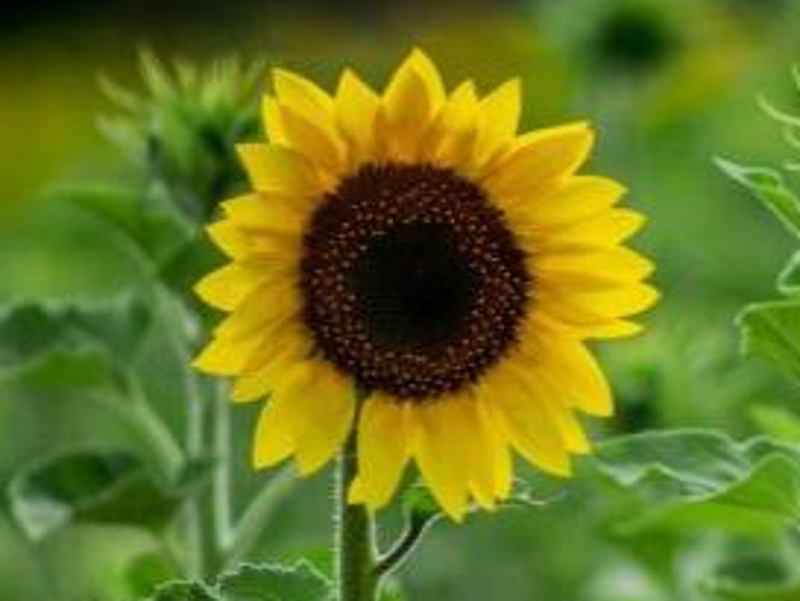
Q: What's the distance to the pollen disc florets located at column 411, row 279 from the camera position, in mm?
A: Estimated at 1523 mm.
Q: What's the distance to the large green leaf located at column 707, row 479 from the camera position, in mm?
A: Estimated at 1603 mm.
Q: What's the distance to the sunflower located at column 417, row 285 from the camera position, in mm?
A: Estimated at 1523 mm.
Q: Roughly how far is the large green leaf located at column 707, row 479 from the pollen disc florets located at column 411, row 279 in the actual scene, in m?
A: Just about 0.141 m.
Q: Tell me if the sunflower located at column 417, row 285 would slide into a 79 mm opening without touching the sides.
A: no
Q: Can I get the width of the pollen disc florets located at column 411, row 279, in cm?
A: It's about 7.2 cm across.
